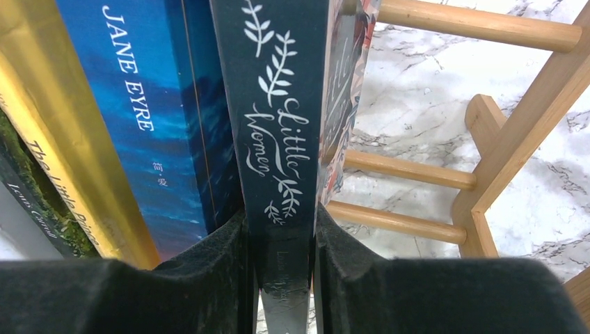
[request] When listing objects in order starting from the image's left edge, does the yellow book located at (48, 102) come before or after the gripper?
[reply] Before
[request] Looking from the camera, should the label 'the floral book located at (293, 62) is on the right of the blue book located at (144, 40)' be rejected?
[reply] No
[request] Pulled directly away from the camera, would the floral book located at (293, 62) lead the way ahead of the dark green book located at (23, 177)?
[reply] No
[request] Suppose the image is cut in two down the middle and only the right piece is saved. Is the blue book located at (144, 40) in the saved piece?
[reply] No
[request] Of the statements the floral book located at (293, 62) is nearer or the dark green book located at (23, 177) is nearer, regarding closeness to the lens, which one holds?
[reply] The floral book is nearer
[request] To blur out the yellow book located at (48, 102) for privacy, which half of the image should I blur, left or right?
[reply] Left
